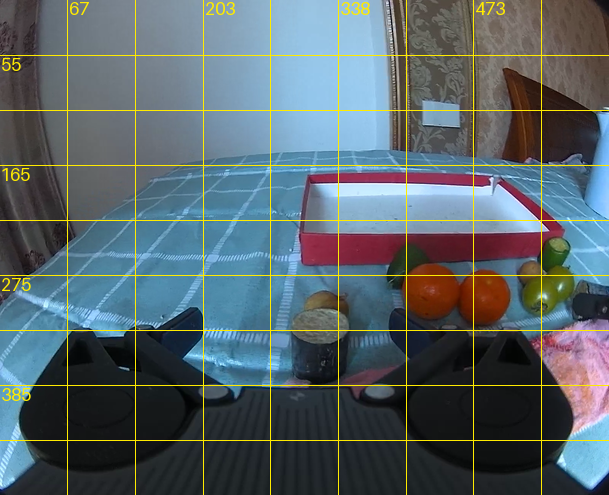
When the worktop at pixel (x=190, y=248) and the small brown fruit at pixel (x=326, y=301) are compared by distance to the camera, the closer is the small brown fruit.
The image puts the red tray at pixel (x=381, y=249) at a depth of 25 centimeters.
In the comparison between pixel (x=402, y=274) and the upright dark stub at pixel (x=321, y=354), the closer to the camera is the upright dark stub at pixel (x=321, y=354).
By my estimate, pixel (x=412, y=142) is 88 centimeters from the camera.
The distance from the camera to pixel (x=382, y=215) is 35 centimeters.
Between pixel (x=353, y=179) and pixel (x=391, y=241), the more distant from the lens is pixel (x=353, y=179).
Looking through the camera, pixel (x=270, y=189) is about 47 centimeters away.
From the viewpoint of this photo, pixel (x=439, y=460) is 4 centimeters away.
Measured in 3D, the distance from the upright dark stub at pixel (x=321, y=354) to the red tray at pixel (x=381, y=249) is 13 centimeters.
